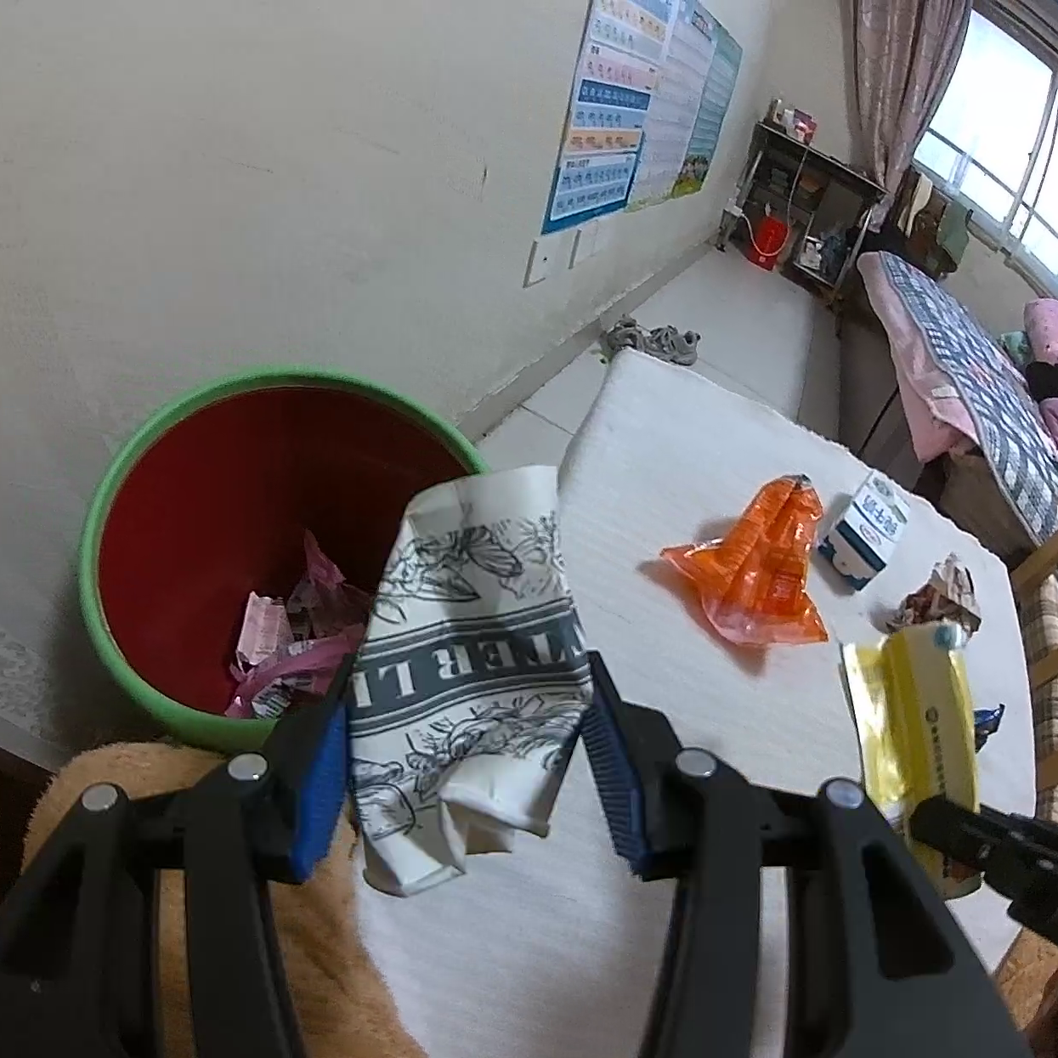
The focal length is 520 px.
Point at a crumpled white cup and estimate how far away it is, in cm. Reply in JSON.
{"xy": [468, 670], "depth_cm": 10.2}
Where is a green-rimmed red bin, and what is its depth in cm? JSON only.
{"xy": [206, 544], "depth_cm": 37.0}
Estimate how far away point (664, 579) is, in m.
0.304
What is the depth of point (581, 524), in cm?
32.0
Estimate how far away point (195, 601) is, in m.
0.383
